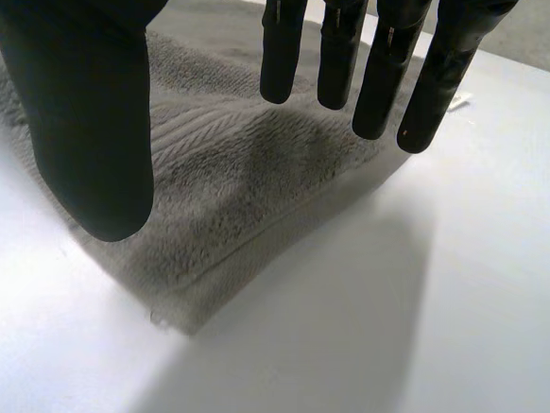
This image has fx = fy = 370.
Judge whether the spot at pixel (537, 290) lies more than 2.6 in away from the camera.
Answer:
yes
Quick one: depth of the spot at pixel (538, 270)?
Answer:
6.9 in
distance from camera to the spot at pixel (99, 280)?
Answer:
5.0 in
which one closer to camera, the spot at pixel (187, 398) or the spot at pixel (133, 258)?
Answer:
the spot at pixel (187, 398)
